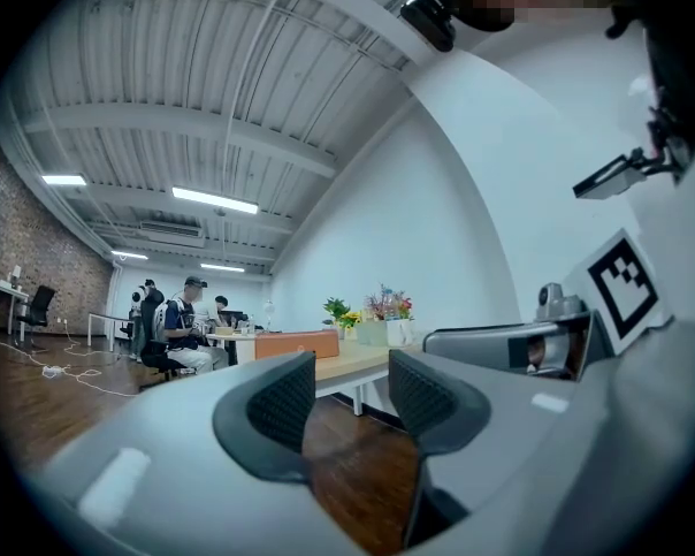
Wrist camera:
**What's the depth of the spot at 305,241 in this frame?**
The depth is 3036 mm.

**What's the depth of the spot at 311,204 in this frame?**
The depth is 2818 mm.

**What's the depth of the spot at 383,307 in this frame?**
The depth is 709 mm.

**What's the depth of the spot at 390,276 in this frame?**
The depth is 1370 mm.

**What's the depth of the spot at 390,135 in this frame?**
The depth is 1441 mm.

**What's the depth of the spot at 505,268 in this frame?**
The depth is 692 mm.

